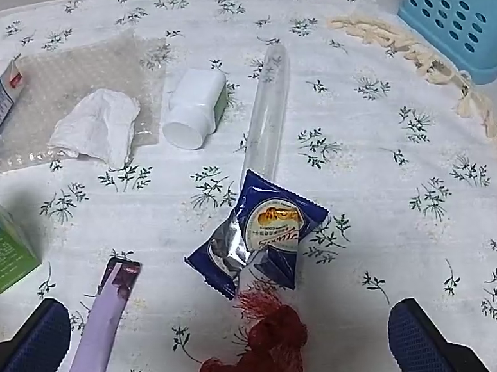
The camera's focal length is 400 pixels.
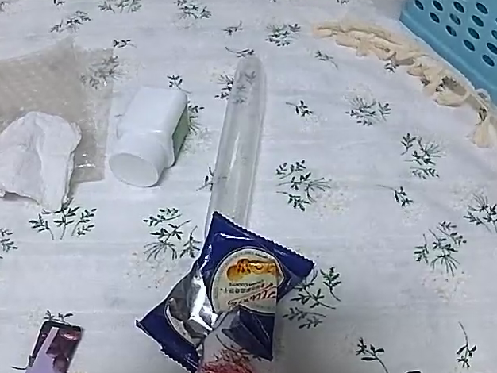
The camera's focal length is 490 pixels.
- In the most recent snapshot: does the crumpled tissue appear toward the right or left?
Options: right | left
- left
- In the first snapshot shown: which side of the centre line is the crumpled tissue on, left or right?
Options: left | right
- left
